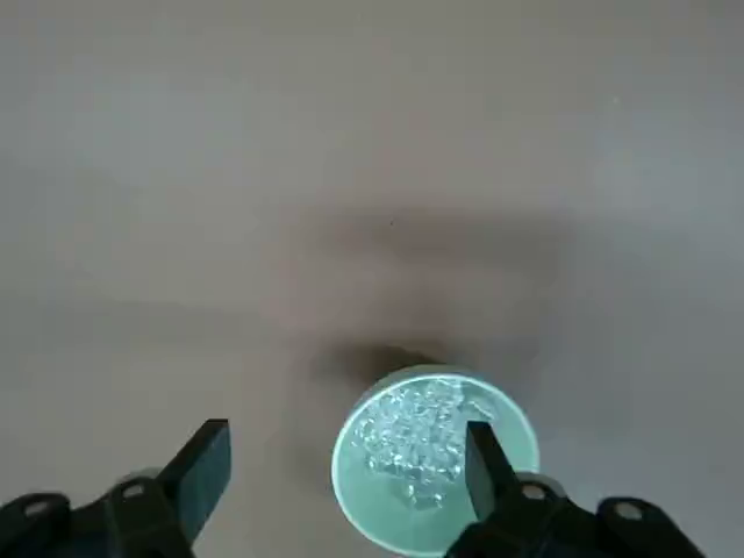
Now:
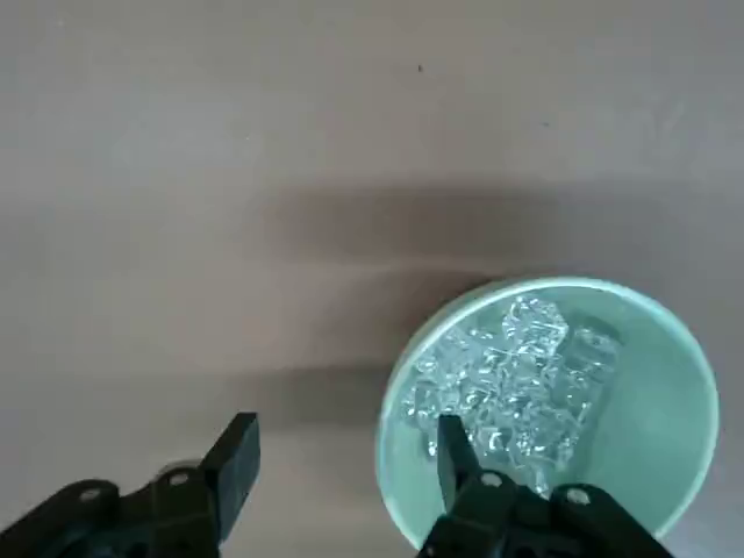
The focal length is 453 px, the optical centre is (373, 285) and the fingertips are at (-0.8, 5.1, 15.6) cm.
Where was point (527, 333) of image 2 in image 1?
[439, 396]
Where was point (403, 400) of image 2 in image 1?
[355, 430]
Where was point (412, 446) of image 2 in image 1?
[357, 461]
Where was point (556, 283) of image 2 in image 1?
[462, 378]
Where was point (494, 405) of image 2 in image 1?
[414, 438]
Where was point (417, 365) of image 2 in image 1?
[368, 408]
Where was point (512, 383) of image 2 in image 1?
[428, 430]
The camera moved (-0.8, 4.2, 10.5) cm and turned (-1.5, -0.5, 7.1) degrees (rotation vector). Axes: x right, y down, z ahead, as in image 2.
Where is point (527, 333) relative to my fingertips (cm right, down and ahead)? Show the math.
Same point in image 1: (439, 396)
Lens distortion: small
With the camera's turn undone = (439, 396) rotated by (1.5, 0.5, -7.1) degrees = (455, 374)
Disparity in x = 455 − 527 = -72 px
Pixels from centre = 455 − 373 = 82 px
Depth = (focal length × move right − pixels from centre × move ahead) / disparity = (453 × (-0.8) − 82 × 10.5) / (-72) = (-362.4 − 861) / (-72) = -1223.4 / (-72) = 17.0 cm
Right of the camera = (x − centre x) × depth / focal length = (527 − 373) × 17.0 / 453 = 5.8 cm
Down from the camera = (y − centre y) × depth / focal length = (333 − 285) × 17.0 / 453 = 1.8 cm
From the fingertips = (right, down, depth) − fingertips = (5.8, 1.8, 17.0) − (-0.8, 5.1, 15.6) = (6.6, -3.3, 1.4) cm
Between the fingers? no
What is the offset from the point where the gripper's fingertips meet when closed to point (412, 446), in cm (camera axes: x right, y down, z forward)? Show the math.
Same point in image 1: (357, 461)
Lens distortion: small, but the shift is too small to rely on once the turn is undone
Estimated depth ≈ 17.8 cm
Right of the camera = (x − centre x) × depth / focal length = (412 − 373) × 17.8 / 453 = 1.5 cm
Down from the camera = (y − centre y) × depth / focal length = (446 − 285) × 17.8 / 453 = 6.3 cm
From the fingertips = (right, down, depth) − fingertips = (1.5, 6.3, 17.8) − (-0.8, 5.1, 15.6) = (2.3, 1.2, 2.2) cm
Between the fingers? no
